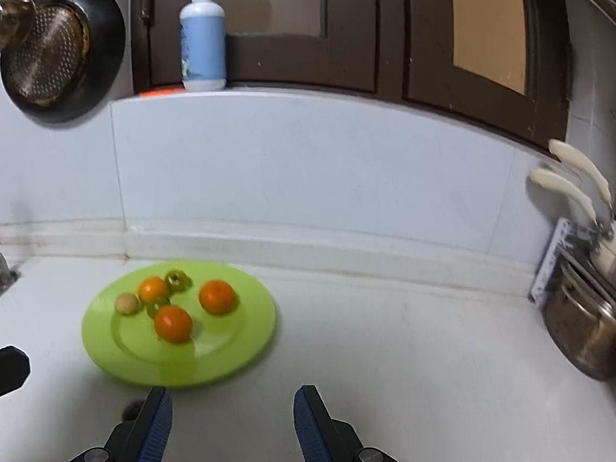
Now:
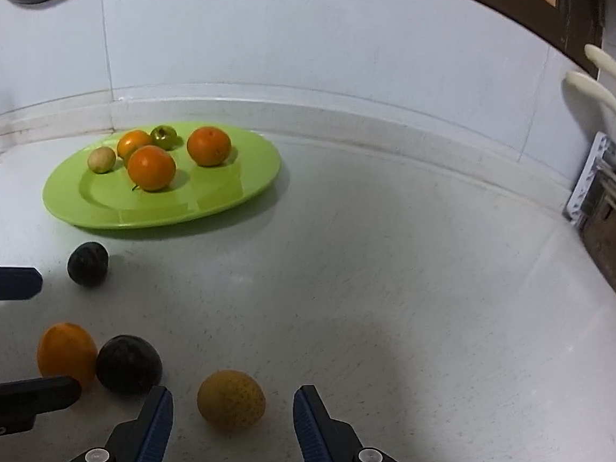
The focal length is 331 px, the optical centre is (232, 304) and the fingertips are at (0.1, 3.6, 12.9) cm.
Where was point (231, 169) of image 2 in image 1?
[236, 318]
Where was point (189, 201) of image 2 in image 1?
[205, 354]
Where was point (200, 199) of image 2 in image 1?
[215, 354]
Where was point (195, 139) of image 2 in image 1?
[205, 292]
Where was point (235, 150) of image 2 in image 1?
[238, 299]
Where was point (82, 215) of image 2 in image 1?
[117, 363]
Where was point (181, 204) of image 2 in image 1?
[199, 358]
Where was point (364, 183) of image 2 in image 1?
[346, 319]
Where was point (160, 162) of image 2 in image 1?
[181, 323]
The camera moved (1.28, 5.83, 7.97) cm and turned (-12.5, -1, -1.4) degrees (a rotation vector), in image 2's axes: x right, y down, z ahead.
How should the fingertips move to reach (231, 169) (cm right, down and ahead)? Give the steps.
In image 1: (236, 318)
Lens distortion: too large to triangulate
Estimated depth ≈ 28.1 cm
Right of the camera ≈ -0.1 cm
Down from the camera ≈ -12.1 cm
From the fingertips = (right, down, depth) - fingertips = (-0.1, -12.1, 28.1) - (0.1, 3.6, 12.9) = (-0.2, -15.7, 15.2) cm
Between the fingers? no
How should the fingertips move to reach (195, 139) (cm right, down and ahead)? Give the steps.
In image 1: (205, 292)
Lens distortion: too large to triangulate
Estimated depth ≈ 27.5 cm
Right of the camera ≈ -3.4 cm
Down from the camera ≈ -15.1 cm
From the fingertips = (right, down, depth) - fingertips = (-3.4, -15.1, 27.5) - (0.1, 3.6, 12.9) = (-3.5, -18.7, 14.6) cm
Between the fingers? no
